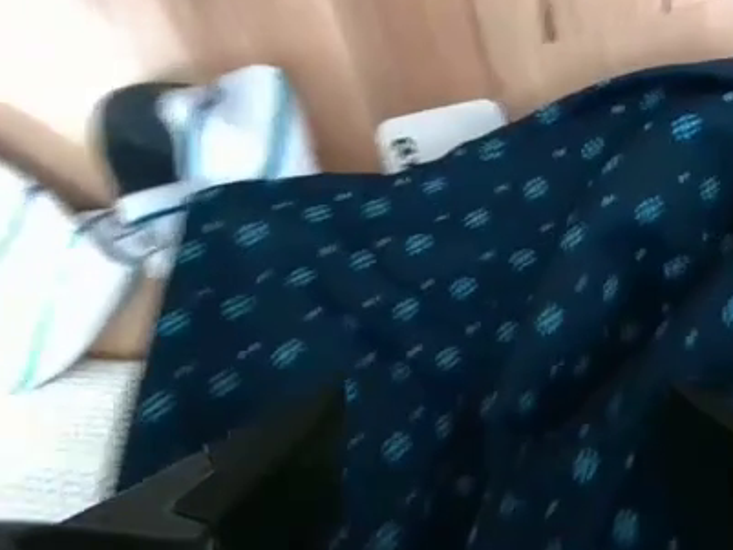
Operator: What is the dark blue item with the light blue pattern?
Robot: It is a piece of patterned fabric.
Operator: Relative to where the hand is now, is the dotted fabric @ 582,318 left or right?
Robot: right
Operator: camera view, up or down, to get the fingers pointed at the dotted fabric @ 582,318
Robot: up
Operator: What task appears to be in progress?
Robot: Handling or folding cloth.
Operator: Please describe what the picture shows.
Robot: A dark blue cloth with a light blue pattern is spread over a light wooden surface, with blurred white cloth with blue stripes to the left, a white object with dark markings partly visible behind it, and dark gripper parts along the lower edge.
